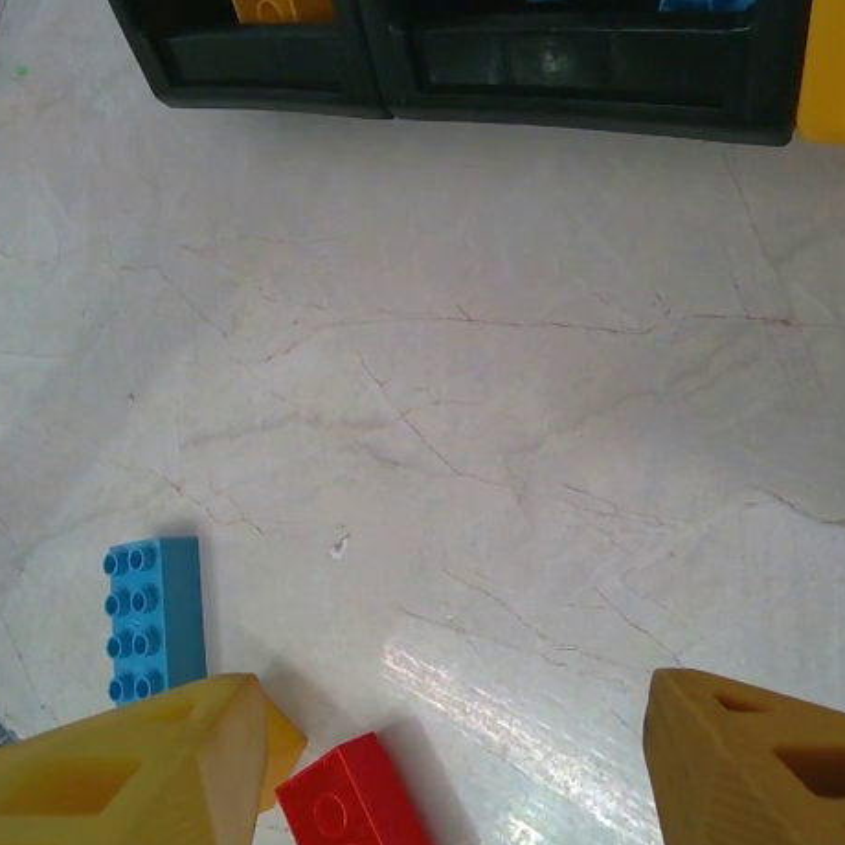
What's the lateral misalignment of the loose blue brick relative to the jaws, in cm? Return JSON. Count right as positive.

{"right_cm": -11.1}

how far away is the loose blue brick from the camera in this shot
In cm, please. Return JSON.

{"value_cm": 27.4}

